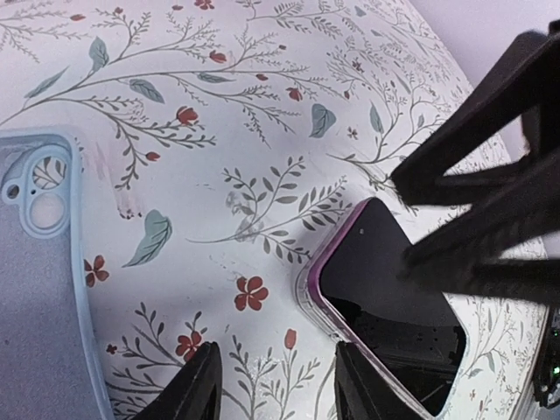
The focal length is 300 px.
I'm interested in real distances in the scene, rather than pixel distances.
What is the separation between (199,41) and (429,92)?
0.272m

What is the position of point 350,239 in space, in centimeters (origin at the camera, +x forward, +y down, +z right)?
(14.4, 1.7, 3.6)

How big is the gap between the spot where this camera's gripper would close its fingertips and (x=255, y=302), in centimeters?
3.7

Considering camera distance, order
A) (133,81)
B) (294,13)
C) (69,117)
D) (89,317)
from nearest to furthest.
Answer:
(89,317), (69,117), (133,81), (294,13)

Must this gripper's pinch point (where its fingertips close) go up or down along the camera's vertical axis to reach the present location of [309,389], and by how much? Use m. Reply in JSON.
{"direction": "down", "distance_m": 0.036}

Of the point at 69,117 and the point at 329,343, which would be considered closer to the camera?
the point at 69,117

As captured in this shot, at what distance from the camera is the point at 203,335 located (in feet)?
0.370

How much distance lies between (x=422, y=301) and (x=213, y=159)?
0.143 metres

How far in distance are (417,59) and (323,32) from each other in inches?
6.92

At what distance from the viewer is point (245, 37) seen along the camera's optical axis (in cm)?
18.7

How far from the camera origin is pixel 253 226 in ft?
0.462

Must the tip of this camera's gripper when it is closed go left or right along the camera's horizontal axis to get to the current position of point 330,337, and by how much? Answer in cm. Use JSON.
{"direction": "right", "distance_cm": 2.6}

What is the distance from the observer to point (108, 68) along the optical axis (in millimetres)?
130

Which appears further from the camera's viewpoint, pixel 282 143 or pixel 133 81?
pixel 282 143

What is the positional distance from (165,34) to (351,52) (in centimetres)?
17.1

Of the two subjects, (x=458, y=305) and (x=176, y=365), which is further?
(x=458, y=305)

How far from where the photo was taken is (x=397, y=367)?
0.441 feet

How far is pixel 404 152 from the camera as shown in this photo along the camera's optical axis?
22.7cm

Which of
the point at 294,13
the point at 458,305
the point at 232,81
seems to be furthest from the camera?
the point at 294,13

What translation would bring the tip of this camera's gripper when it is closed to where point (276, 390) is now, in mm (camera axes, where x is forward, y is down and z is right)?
(24, 32, -1)

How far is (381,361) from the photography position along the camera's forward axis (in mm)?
130

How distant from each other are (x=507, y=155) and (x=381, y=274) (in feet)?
1.495

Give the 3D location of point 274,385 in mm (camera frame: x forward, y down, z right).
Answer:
(118, 81, -1)

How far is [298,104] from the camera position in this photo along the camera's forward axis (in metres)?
0.185

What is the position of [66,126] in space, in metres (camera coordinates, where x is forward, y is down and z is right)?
(0.112, -0.037, -0.098)

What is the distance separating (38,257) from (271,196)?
112mm

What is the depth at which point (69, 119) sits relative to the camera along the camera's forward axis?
4.45 inches
